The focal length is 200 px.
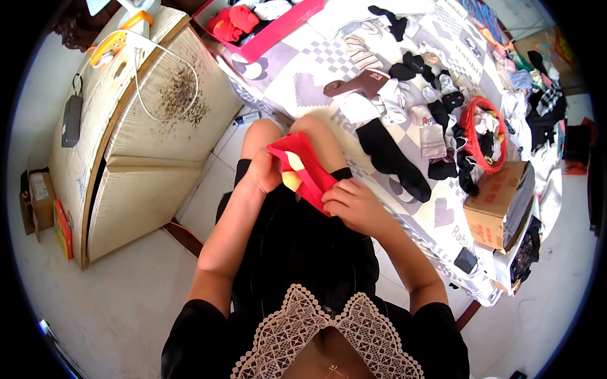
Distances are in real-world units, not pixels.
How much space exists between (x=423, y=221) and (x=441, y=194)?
0.361 feet

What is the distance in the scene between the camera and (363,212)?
309 mm

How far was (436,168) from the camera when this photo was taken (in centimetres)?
49.6

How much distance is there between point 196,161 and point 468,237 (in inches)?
46.16

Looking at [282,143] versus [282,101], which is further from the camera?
[282,101]

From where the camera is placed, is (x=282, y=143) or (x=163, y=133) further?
(x=163, y=133)

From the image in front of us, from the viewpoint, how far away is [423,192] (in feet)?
1.639

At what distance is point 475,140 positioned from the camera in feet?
1.421

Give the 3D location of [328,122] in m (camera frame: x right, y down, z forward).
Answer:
(0.062, -0.169, 0.489)

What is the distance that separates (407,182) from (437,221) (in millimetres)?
193

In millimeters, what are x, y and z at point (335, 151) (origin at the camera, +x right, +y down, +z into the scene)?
(68, -78, 424)

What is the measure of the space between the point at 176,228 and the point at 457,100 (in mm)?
1389

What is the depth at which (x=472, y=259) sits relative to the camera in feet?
1.881

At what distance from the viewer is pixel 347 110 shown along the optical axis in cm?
47.7

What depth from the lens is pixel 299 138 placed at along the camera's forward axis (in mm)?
382

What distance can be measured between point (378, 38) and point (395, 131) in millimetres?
329

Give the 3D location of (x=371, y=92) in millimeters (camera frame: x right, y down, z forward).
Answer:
(176, -248, 447)

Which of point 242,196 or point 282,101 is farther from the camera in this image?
point 282,101

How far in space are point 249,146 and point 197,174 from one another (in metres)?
0.532

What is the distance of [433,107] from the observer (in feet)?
1.490

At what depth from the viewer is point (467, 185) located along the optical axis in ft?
1.694
